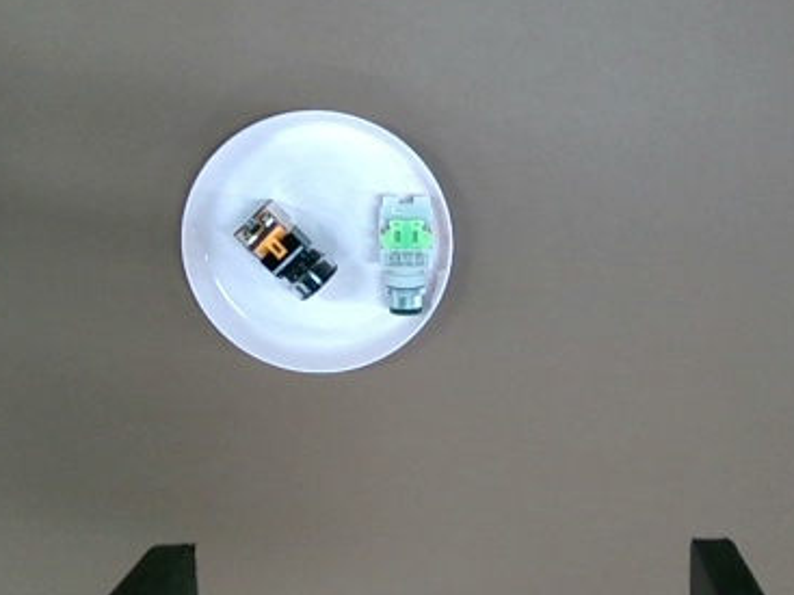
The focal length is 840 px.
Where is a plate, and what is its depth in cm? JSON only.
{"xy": [323, 163], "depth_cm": 57.8}
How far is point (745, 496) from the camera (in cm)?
67.4
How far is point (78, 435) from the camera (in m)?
0.603
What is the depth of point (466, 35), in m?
0.576
